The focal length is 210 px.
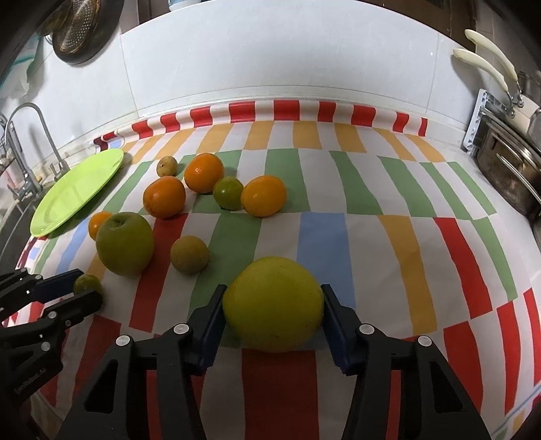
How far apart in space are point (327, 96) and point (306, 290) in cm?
34.1

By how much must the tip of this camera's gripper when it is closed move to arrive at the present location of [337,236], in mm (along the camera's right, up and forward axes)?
(49, 34, 29)

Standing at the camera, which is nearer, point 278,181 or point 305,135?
point 278,181

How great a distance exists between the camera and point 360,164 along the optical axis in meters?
0.226

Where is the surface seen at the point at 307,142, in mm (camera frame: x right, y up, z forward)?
(47, 123, 263)

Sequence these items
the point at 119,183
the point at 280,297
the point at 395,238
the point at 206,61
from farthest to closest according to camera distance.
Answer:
1. the point at 206,61
2. the point at 119,183
3. the point at 395,238
4. the point at 280,297

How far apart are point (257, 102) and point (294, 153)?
0.137 m

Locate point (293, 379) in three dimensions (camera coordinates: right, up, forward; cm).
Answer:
(1.1, -8.1, 9.4)

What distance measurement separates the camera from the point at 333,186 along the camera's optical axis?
198 millimetres

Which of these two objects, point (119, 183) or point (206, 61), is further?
point (206, 61)

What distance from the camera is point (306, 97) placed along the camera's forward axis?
11.50 inches

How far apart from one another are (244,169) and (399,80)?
0.332 metres

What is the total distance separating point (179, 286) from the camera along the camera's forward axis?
0.133 m

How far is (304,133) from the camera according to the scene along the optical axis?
0.282 meters

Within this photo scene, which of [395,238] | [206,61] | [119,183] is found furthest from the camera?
[206,61]

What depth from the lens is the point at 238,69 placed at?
0.266m

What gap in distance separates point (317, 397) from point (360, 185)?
19.2 cm

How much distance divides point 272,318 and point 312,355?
46mm

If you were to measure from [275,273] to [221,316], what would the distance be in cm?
3.7

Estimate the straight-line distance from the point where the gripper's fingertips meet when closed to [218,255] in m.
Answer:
0.051

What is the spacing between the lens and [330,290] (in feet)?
0.348

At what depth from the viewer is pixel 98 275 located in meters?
0.137

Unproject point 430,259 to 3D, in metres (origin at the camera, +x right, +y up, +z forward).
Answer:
(0.133, -0.022, 0.138)

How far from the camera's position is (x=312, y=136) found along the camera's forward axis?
276mm

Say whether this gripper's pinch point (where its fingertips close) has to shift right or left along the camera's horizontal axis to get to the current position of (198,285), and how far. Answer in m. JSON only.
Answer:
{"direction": "left", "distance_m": 0.053}

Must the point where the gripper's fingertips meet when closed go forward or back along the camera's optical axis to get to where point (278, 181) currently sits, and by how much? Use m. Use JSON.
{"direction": "forward", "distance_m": 0.034}
